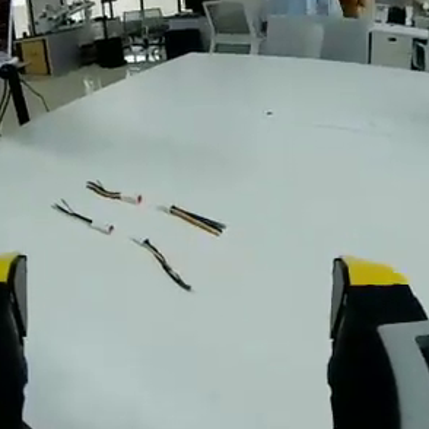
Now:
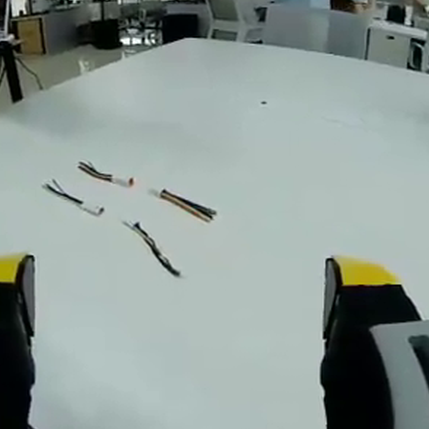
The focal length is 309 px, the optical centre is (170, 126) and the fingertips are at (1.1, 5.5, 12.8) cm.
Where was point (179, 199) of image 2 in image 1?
[188, 214]
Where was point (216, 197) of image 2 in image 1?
[225, 209]
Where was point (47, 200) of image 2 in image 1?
[57, 220]
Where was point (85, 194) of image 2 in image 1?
[94, 213]
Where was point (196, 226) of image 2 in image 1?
[206, 240]
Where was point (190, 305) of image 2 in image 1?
[198, 318]
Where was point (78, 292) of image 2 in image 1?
[88, 308]
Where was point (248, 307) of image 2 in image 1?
[257, 316]
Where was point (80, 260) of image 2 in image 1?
[91, 277]
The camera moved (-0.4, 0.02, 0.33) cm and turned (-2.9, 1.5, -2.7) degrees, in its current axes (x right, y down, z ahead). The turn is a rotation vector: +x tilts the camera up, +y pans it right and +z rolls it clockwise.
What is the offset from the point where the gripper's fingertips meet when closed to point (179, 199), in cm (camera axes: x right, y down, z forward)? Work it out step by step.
Same point in image 1: (188, 214)
Lens distortion: small
With the camera's turn undone = (188, 214) rotated by (2.9, -1.5, 2.7) degrees = (176, 198)
Shift in x = 176 - 179 = -3 px, too small to triangulate
Depth ≈ 33.8 cm
Right of the camera = (x - centre x) * depth / focal length = (179 - 170) * 33.8 / 309 = 1.0 cm
Down from the camera = (y - centre y) * depth / focal length = (199 - 126) * 33.8 / 309 = 8.0 cm
Offset = (right, down, depth) - fingertips = (1.0, 8.0, 33.8) - (1.1, 5.5, 12.8) = (-0.1, 2.5, 21.0) cm
Between the fingers? no
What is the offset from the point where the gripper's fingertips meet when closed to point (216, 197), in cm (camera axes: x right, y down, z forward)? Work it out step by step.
Same point in image 1: (225, 209)
Lens distortion: small
With the camera's turn undone = (225, 209) rotated by (2.9, -1.5, 2.7) degrees = (213, 194)
Shift in x = 213 - 216 = -3 px, too small to triangulate
Depth ≈ 34.1 cm
Right of the camera ≈ 5.2 cm
Down from the camera ≈ 8.1 cm
Offset = (right, down, depth) - fingertips = (5.2, 8.1, 34.1) - (1.1, 5.5, 12.8) = (4.1, 2.6, 21.3) cm
Between the fingers? no
